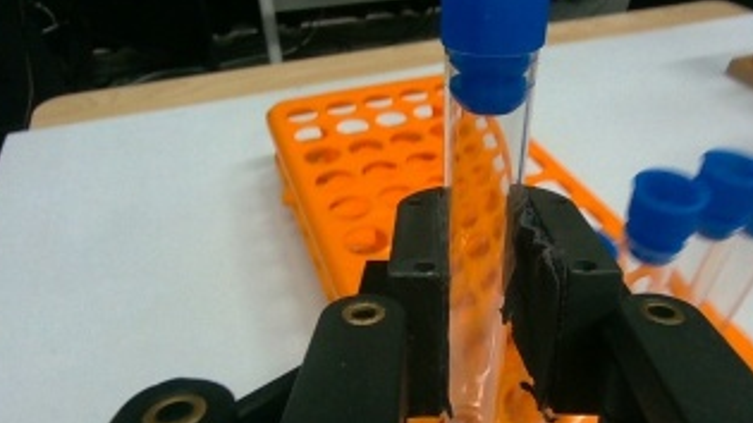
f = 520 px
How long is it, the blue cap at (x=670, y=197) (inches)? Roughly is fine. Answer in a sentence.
I'd say 1 inch.
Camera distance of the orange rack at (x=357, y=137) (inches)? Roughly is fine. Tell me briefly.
About 11 inches.
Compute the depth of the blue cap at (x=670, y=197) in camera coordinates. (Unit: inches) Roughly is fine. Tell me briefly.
Roughly 5 inches from the viewpoint.
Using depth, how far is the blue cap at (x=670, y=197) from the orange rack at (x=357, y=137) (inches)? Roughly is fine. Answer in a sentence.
I get 7 inches.
